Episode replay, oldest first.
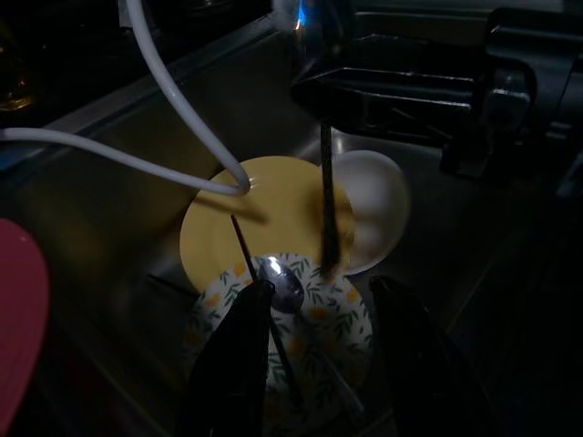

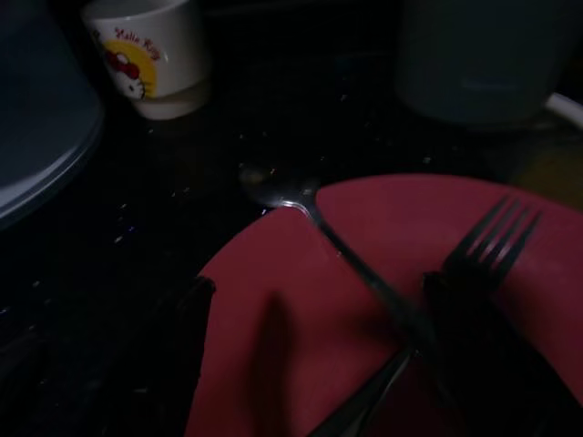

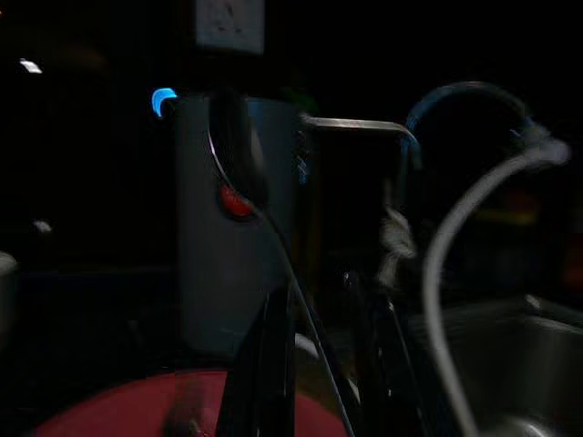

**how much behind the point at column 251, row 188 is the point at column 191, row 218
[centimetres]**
17.8

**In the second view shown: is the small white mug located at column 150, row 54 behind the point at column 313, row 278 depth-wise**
yes

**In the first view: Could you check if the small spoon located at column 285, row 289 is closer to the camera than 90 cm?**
yes

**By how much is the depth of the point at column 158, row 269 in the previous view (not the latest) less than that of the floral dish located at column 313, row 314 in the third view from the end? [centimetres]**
17.7

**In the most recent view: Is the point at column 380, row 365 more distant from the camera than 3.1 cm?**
yes

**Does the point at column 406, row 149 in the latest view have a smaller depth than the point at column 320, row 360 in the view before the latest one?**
no

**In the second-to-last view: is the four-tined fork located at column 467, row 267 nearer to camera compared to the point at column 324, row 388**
no

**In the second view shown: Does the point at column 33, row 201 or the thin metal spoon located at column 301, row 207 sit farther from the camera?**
point at column 33, row 201

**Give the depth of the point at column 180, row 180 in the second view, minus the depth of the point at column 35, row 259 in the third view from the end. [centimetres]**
7.7

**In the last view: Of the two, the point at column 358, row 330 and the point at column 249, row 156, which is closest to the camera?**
point at column 358, row 330

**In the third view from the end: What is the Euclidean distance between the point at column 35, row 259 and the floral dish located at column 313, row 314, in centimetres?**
25.6

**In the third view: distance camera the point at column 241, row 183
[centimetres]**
15.2

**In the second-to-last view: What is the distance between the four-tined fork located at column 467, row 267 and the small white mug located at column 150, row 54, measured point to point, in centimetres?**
24.1

